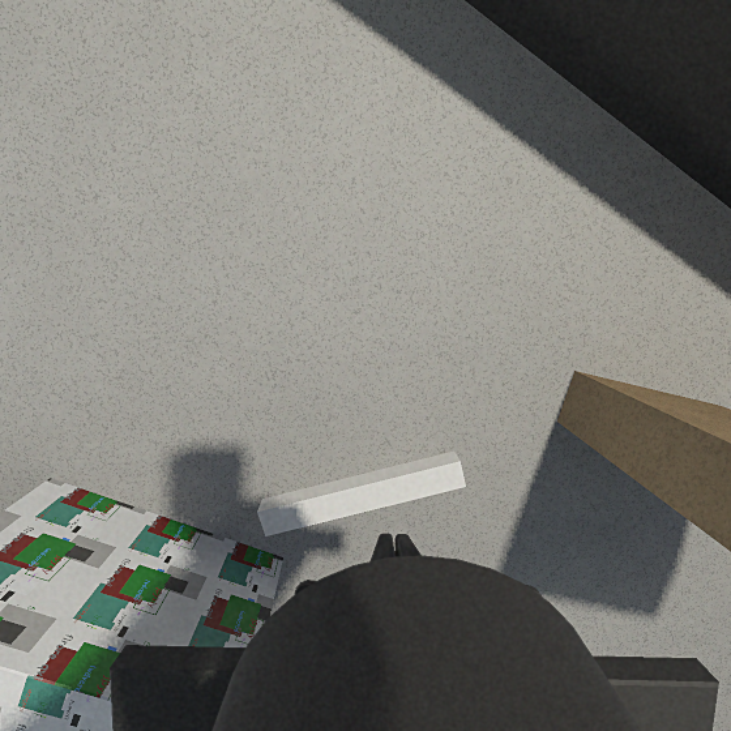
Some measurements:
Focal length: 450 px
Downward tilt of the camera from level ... 78°
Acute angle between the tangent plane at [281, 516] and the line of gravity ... 90°
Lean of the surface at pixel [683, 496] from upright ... 0°
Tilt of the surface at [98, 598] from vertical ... 0°
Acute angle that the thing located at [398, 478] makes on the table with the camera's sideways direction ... 14°
